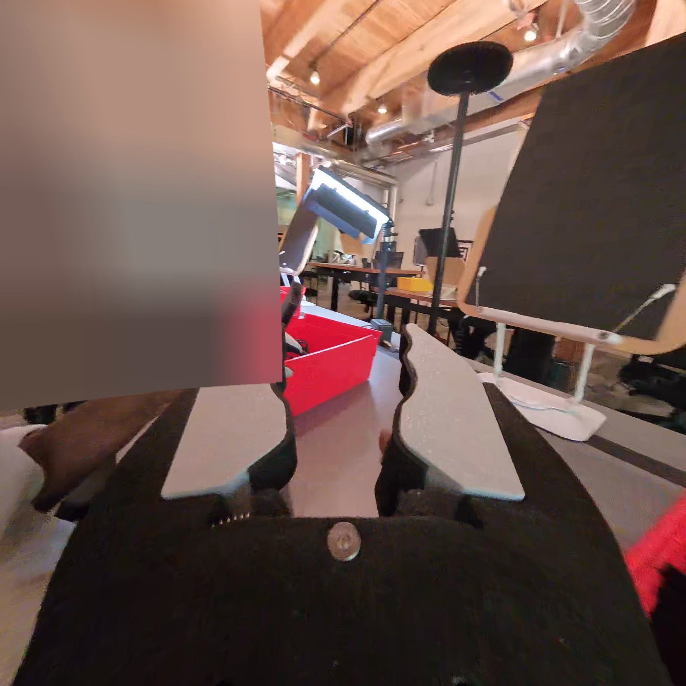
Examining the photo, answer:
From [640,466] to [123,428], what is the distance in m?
0.638

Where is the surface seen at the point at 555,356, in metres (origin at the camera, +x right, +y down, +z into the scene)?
(1.813, 0.115, 2.461)

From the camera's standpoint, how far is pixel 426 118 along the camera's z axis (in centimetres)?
348.2

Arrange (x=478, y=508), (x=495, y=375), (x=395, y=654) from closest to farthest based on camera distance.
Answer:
(x=395, y=654) → (x=478, y=508) → (x=495, y=375)

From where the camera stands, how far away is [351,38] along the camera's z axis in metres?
3.434

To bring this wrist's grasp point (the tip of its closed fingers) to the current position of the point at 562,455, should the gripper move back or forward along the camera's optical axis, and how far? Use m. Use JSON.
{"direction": "forward", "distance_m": 0.254}

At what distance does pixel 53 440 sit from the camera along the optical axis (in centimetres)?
27.4

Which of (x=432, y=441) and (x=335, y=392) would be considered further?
(x=335, y=392)

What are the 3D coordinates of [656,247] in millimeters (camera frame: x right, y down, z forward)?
(426, -129, 391)

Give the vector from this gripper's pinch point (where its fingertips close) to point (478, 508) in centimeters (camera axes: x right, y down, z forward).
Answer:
(2.8, 4.2, -8.6)

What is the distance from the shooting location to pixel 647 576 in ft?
0.576

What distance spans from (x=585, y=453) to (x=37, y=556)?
0.597 metres

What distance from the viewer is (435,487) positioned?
0.065 m

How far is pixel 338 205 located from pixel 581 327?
2.383 ft

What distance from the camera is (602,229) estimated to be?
0.439 metres

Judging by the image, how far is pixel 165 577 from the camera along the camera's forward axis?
0.149 feet

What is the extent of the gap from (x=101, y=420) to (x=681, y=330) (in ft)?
2.238

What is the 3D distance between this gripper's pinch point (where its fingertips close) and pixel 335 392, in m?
0.375

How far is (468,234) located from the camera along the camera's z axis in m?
4.914

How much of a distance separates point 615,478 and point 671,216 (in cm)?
35.4

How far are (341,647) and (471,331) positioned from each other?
2.670 m

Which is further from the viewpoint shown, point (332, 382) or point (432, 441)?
point (332, 382)

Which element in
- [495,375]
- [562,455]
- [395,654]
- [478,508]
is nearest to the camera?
[395,654]

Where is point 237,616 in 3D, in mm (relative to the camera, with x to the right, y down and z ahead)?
(-15, 40, 42)

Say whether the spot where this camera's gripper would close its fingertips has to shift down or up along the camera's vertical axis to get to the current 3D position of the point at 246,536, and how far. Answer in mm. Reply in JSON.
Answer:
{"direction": "down", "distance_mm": 42}

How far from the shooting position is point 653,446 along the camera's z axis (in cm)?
43.7

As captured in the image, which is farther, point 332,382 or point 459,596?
point 332,382
